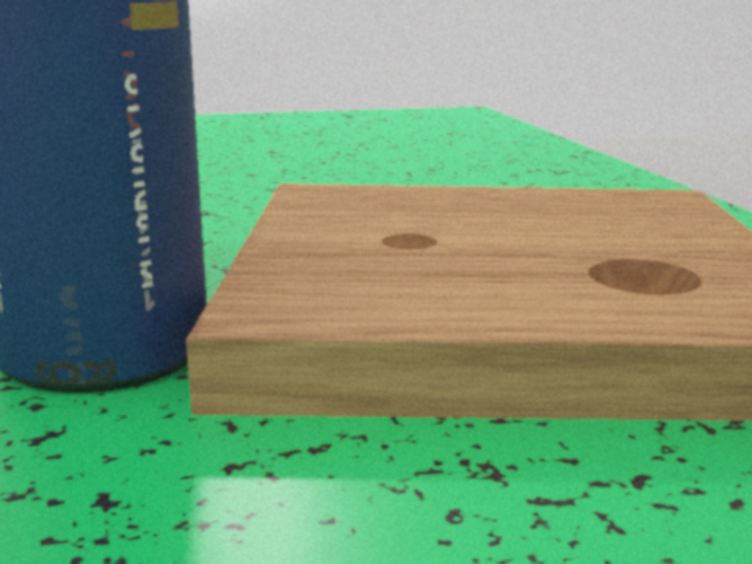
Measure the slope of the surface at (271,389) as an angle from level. about 90°
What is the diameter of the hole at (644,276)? about 1.5 in
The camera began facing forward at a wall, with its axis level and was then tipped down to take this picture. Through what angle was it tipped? about 19°
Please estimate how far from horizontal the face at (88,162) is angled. about 90°
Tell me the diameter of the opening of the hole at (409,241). about 0.8 in
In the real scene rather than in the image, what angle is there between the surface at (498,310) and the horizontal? about 0°
